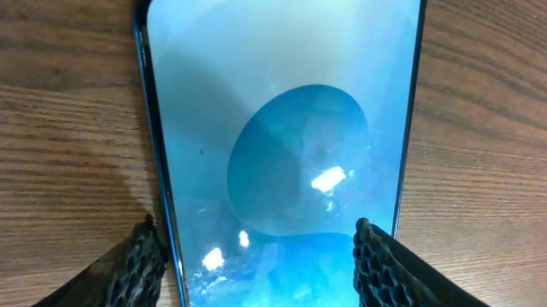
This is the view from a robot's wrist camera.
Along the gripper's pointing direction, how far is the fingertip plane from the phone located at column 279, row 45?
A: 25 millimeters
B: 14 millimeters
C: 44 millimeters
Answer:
B
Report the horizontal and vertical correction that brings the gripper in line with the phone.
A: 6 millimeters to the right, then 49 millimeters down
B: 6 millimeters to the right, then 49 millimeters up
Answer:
B
